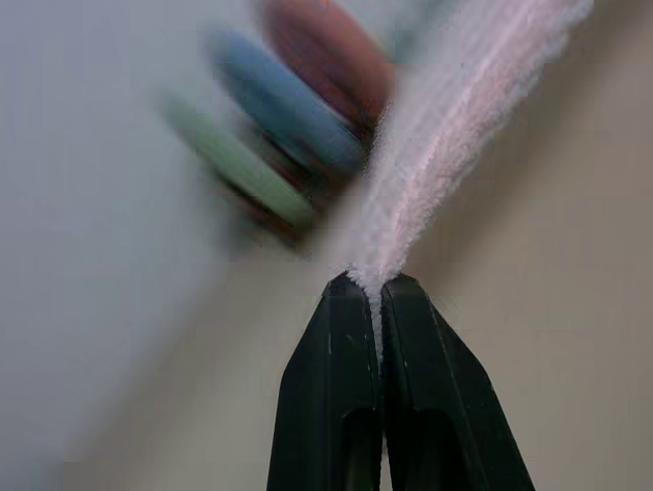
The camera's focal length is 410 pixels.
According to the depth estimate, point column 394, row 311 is 7.5 cm from the camera.
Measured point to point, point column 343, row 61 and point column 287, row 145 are 10.4 cm apart.
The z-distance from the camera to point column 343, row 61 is 40.8 cm.
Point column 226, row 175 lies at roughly 40.3 cm from the camera.
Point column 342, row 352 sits 6.7 cm from the camera.
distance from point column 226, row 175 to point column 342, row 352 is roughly 36.0 cm
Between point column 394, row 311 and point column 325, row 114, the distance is 34.9 cm.
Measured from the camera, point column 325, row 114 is 39.5 cm away.
